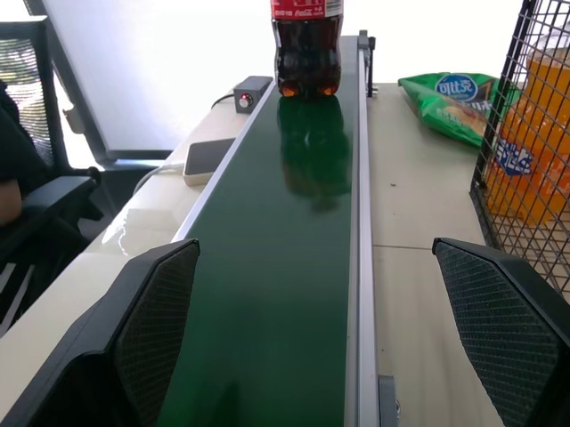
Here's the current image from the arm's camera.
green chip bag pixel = (450, 100)
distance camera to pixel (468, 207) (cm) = 30.0
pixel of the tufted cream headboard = not found
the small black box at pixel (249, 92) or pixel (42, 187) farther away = pixel (42, 187)
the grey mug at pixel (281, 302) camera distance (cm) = not visible
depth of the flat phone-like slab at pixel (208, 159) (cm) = 36.7
